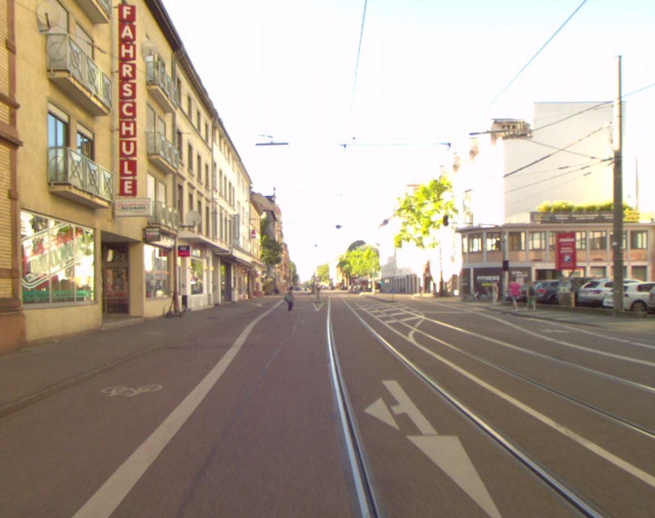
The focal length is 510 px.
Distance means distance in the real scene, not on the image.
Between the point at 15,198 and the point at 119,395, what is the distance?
18.9 ft

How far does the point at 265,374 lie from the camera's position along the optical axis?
942 centimetres

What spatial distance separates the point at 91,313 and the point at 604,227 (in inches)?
1726

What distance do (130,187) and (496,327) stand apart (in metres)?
14.4

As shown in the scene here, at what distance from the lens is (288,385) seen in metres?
8.39

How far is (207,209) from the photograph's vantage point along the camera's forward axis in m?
32.9

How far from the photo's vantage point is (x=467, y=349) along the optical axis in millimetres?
13154

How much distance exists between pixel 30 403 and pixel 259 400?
130 inches

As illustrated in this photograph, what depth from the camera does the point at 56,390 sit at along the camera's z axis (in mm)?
7831

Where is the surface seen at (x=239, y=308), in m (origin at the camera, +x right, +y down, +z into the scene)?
(-6.32, 3.53, 35.20)

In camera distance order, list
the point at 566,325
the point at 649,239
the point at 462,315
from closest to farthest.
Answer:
the point at 566,325
the point at 462,315
the point at 649,239

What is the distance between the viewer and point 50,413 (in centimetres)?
676

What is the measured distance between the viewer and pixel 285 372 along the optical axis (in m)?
9.65

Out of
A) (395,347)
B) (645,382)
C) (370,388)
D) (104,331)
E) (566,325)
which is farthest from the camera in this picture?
(566,325)

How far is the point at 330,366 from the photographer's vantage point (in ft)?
34.1

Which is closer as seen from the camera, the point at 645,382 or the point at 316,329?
the point at 645,382

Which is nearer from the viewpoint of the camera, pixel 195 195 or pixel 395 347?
pixel 395 347

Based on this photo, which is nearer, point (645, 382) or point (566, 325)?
point (645, 382)

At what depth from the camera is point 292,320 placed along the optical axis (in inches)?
935

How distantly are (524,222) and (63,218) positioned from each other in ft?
152

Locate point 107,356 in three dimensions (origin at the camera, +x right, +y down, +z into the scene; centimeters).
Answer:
(-515, 228, 1134)

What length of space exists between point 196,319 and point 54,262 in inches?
419

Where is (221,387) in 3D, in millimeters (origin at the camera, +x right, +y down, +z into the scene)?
(-1830, 2176, 8370)
